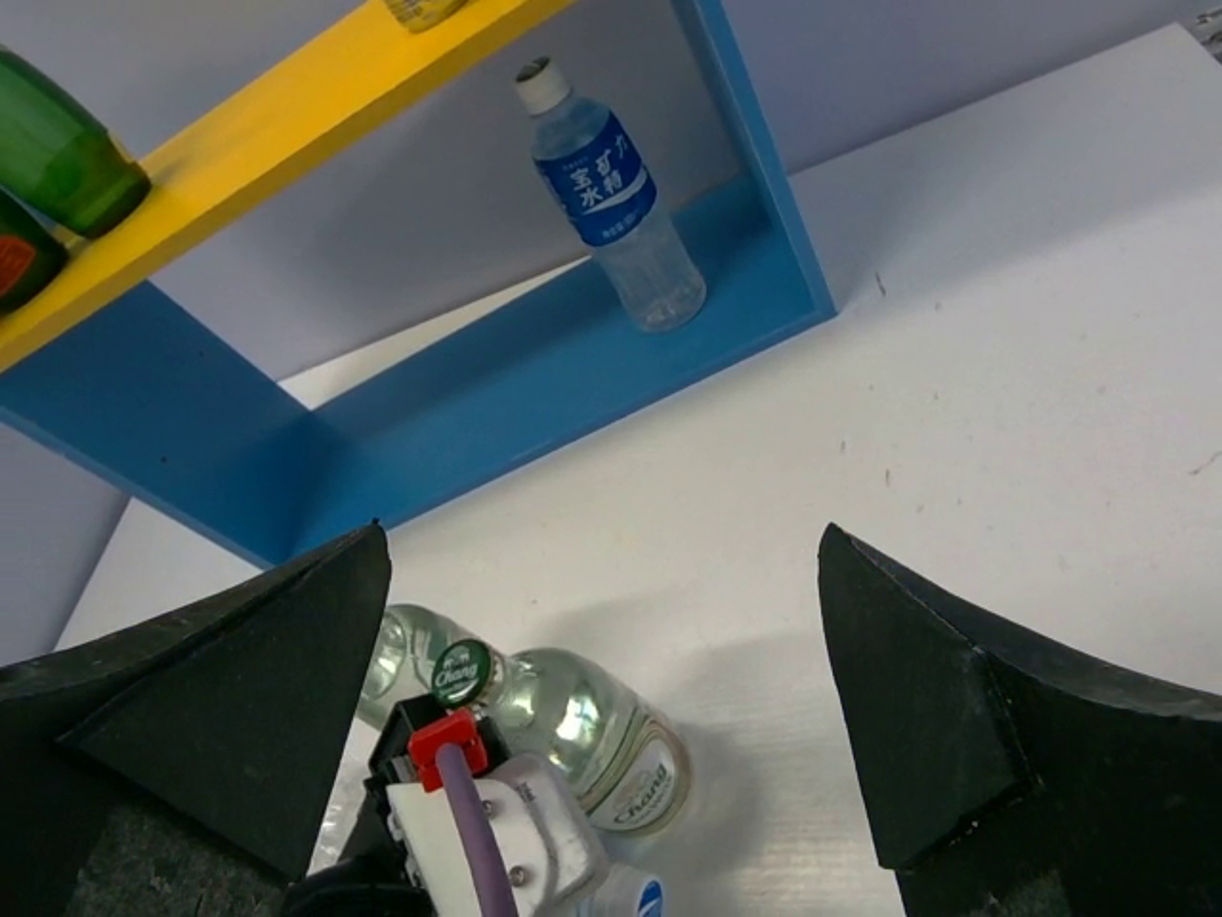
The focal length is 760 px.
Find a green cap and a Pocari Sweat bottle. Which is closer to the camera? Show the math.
Green cap: at (464, 667), depth ≈ 28.2 cm
Pocari Sweat bottle: at (587, 161), depth ≈ 47.2 cm
Depths: 28.2 < 47.2
Closer: green cap
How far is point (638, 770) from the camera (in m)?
0.34
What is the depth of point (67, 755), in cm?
6.6
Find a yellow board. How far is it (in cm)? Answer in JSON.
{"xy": [367, 67], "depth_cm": 41.9}
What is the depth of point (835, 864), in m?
0.34
